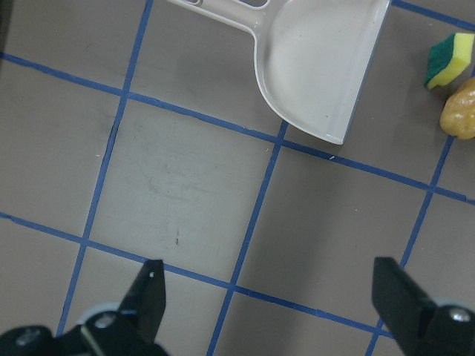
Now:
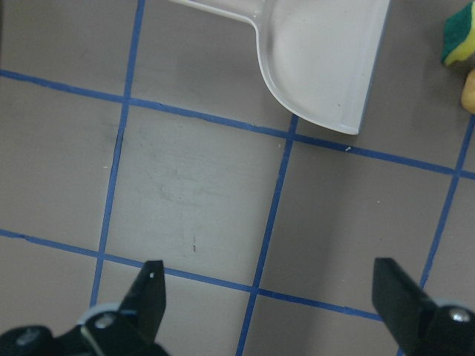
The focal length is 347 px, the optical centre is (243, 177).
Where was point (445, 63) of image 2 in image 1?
[428, 86]
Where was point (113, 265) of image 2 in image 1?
[96, 252]
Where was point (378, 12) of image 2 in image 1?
[368, 33]
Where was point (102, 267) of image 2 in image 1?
[84, 253]
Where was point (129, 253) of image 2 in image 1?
[113, 241]
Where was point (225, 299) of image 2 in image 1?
[203, 294]
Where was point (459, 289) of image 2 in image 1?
hidden
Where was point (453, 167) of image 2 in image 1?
[428, 183]
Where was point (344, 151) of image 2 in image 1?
[328, 160]
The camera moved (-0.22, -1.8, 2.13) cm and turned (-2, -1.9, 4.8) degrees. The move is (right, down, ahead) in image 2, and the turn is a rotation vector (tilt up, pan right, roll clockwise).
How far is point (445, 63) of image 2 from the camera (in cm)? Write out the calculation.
In image 1: (428, 86)
Lens distortion: small
Without the rotation = (428, 86) rotated by (2, 1.9, -4.8) degrees = (436, 55)
Parallax in x = 436 - 445 = -9 px, too small to triangulate
Depth ≈ 46.4 cm
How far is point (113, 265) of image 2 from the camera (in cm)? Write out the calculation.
In image 1: (96, 252)
Lens distortion: small
Without the rotation = (96, 252) rotated by (2, 1.9, -4.8) degrees = (117, 250)
Parallax in y = 250 - 265 = -15 px
Pixels from centre = 250 - 177 = 73 px
Depth = (focal length · move down - pixels from centre · move ahead) / parallax = (347 · (-1.8) - 73 · 2.13) / (-15) = (-624.6 - 155.49) / (-15) = -780.09 / (-15) = 52.0 cm
